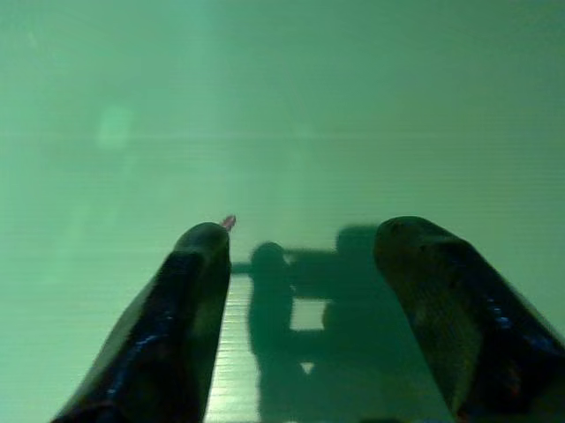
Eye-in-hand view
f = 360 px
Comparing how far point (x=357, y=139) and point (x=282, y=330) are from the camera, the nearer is point (x=282, y=330).
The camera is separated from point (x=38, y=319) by 0.15 m.
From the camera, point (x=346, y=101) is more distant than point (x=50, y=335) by 0.04 m.
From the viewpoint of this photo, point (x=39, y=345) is 0.14 m away.
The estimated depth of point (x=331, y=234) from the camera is 0.16 m.
